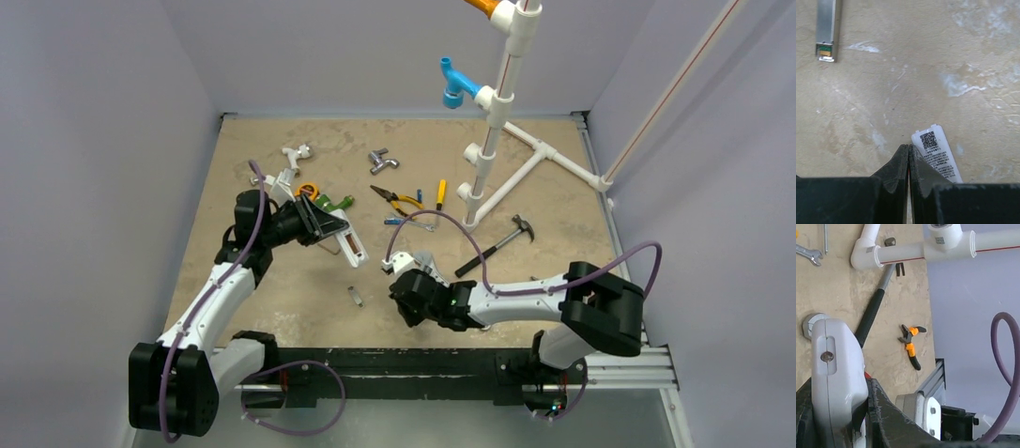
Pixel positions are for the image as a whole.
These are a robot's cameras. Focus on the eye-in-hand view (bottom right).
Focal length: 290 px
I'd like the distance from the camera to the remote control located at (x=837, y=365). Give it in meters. 0.108 meters, roughly.
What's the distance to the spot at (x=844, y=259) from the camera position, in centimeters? 43.5 centimeters.
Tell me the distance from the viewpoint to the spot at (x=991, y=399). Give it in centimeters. Roughly 88.2 centimeters.
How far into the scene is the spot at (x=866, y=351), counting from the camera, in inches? 19.3 inches or so.
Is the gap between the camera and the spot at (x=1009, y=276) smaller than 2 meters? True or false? true
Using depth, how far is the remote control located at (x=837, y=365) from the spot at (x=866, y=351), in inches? roughly 15.1 inches
